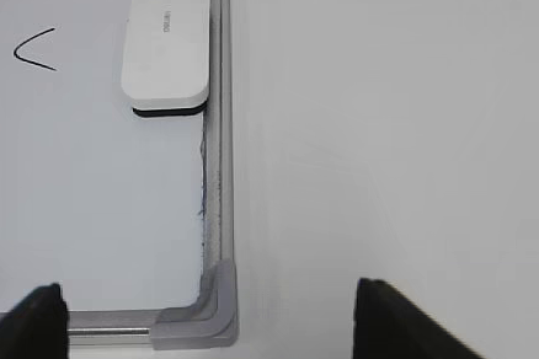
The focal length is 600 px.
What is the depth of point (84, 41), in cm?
45.2
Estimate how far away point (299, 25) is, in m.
0.449
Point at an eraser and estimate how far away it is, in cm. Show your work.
Location: (166, 47)
Endpoints: (124, 44), (210, 45)
Apparent size = sqrt((210 - 124)^2 + (45 - 44)^2) = 86 px
True size: about 6.1 cm
Depth = focal length * true size / apparent size = 600 * 6.1 / 86 = 42.6 cm
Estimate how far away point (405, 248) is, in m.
0.332
